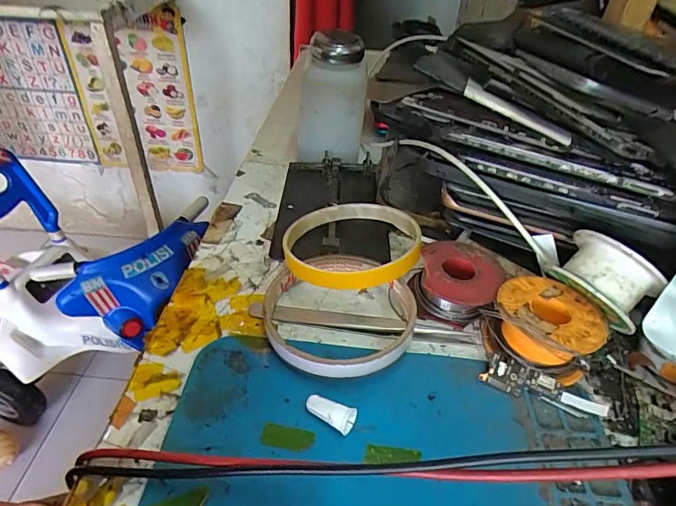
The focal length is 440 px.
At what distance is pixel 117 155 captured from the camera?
1.535 m

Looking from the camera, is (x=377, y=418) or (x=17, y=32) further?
(x=17, y=32)

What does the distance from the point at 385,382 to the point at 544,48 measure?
0.281 metres

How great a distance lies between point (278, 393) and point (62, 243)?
1113mm

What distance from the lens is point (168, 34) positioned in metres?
1.316

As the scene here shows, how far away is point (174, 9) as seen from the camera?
50.06 inches

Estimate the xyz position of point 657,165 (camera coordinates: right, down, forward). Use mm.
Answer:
(206, -56, 283)

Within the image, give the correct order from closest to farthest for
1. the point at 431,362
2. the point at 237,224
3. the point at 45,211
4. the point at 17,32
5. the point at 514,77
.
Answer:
the point at 431,362 < the point at 514,77 < the point at 237,224 < the point at 45,211 < the point at 17,32

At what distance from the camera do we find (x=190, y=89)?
1.418 metres

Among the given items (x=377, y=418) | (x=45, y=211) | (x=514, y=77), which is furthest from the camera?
(x=45, y=211)

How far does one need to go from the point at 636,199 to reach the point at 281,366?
0.744ft

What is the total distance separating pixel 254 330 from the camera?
238 mm

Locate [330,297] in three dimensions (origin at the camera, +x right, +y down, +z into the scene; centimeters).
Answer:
(-0.5, 2.7, 26.3)

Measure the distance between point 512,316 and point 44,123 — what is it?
5.698ft

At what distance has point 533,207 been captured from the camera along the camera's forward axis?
0.275 metres

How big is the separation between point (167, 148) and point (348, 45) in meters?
1.362

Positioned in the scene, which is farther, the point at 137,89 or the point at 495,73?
the point at 137,89

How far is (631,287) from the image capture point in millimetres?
223

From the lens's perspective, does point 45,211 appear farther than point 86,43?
No

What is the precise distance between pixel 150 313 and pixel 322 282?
73.7cm

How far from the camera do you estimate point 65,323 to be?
3.331 feet

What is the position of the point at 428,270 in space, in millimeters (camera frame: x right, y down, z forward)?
(51, 10, 247)

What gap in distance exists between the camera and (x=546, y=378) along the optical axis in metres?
0.219
